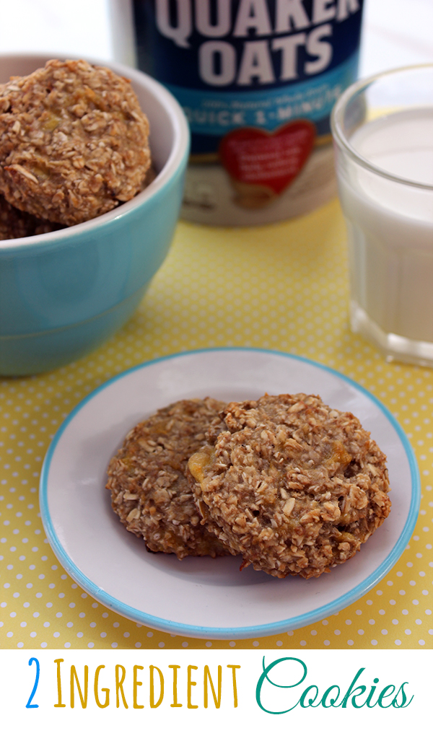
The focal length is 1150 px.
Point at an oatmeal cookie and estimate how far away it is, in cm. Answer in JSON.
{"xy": [291, 484], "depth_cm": 44.1}
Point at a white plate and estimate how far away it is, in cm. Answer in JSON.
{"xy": [206, 579], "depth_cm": 45.1}
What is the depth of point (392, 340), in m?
0.565
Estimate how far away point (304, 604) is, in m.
0.429
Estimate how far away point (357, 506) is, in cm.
44.1
